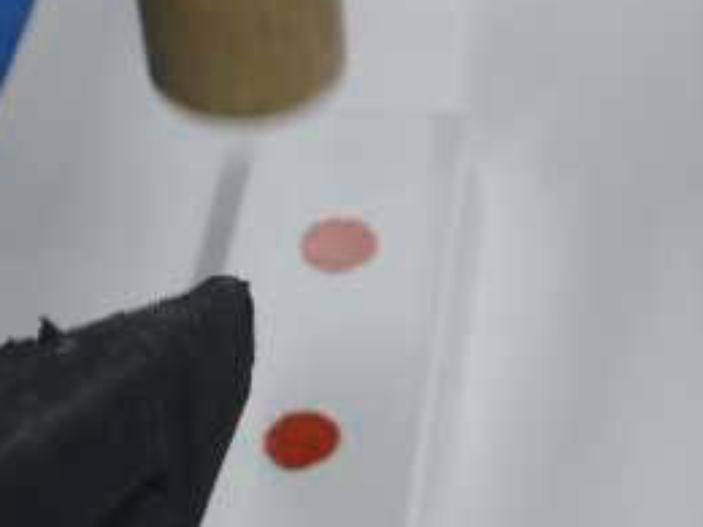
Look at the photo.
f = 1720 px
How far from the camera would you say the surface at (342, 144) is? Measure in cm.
Around 44.8cm.
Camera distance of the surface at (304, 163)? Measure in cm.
44.5cm or so.
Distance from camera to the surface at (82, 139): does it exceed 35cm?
Yep
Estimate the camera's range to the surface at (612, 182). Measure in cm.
Roughly 45.6cm.
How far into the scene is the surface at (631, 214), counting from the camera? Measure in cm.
Looks like 44.6cm.
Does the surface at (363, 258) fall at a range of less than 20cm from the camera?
Nope
